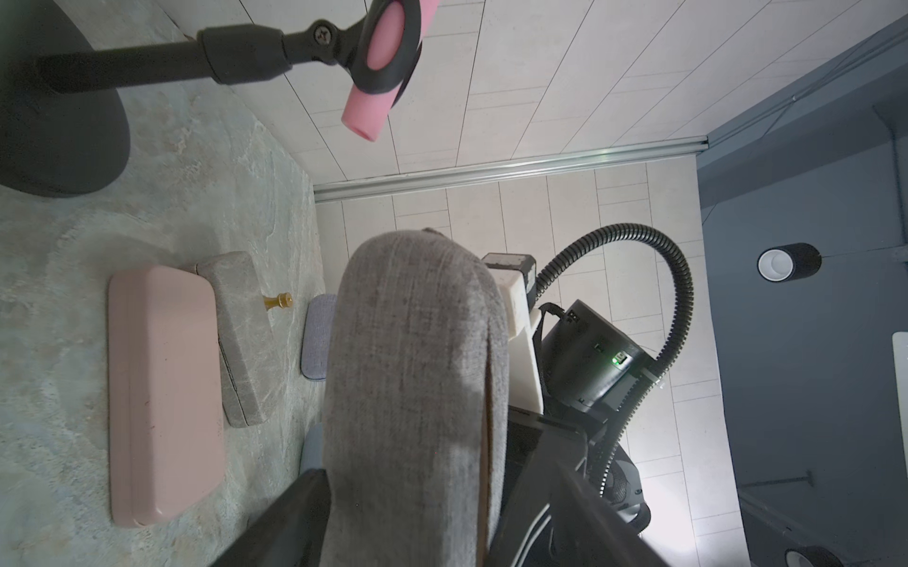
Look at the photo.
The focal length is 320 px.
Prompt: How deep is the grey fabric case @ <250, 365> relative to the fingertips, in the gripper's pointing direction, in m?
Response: About 0.176 m, forward only.

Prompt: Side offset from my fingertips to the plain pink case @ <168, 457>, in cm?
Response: I'd say 17.5 cm left.

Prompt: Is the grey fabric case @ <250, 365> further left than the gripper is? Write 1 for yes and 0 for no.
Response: 1

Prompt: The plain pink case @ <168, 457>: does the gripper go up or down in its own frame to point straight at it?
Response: Move the gripper down.

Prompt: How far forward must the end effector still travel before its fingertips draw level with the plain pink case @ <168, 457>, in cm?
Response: 7.6 cm forward.

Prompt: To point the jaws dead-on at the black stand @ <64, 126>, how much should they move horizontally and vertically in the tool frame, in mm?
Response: The gripper should go 214 mm left and 89 mm up.

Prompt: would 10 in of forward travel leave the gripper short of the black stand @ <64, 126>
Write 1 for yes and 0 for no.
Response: 0

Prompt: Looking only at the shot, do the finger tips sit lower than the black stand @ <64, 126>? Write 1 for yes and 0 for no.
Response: 1.

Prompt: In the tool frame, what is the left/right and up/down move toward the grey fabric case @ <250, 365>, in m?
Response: It's 0.177 m left and 0.098 m down.

